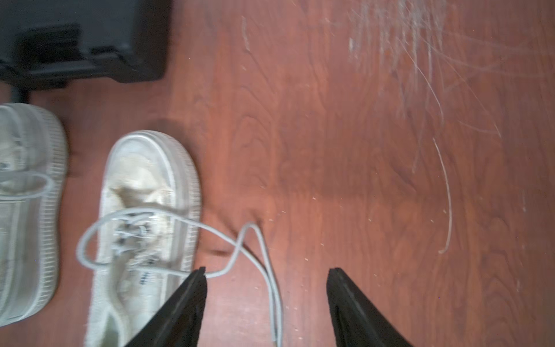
Input: 12 cm — is point x=449, y=166 closer than that to the camera? (yes/no)
Output: No
Input: 30 cm — is point x=108, y=229 closer than that to the camera? (yes/no)
Output: Yes
Input: 10 cm — is point x=132, y=163 closer than that to the camera? (yes/no)
Output: No
Input: 43 cm — is point x=427, y=195 closer than that to the camera? (yes/no)
Output: Yes
